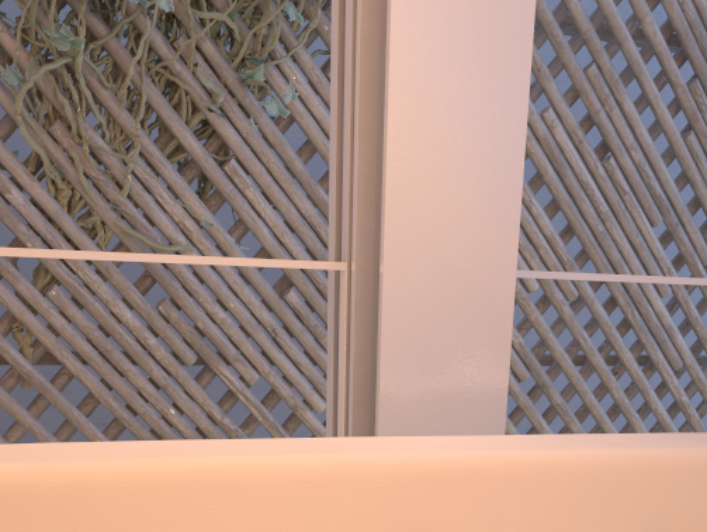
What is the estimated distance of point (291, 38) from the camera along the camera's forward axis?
115 inches

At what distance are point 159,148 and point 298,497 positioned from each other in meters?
2.09

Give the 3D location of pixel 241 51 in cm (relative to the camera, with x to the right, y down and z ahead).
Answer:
(-23, -40, 285)

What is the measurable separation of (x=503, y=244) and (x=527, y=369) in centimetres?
200

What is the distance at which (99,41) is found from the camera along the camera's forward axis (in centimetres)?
273

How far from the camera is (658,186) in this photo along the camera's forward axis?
3407 mm

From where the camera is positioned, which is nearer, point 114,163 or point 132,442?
point 132,442

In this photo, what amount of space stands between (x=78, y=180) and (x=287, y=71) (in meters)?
0.53

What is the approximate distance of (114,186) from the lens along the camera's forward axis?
9.00 feet

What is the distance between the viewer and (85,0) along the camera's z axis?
2682 mm

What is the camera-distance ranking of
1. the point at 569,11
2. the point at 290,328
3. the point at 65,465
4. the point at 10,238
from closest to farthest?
the point at 65,465, the point at 290,328, the point at 569,11, the point at 10,238

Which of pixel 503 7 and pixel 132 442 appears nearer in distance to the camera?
pixel 132 442

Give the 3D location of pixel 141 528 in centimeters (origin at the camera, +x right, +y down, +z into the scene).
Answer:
(-14, 16, 78)

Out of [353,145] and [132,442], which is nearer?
[132,442]

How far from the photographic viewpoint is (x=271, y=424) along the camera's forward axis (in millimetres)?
2892

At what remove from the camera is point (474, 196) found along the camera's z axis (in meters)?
1.29

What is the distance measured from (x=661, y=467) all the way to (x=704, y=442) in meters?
0.09

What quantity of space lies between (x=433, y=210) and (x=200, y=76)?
1.51 m

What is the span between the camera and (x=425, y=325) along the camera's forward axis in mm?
1268

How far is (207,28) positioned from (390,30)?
5.03ft

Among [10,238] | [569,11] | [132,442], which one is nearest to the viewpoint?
[132,442]

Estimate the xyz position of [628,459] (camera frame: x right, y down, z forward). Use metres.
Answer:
(0.22, 0.14, 0.93)

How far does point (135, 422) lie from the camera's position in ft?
9.00
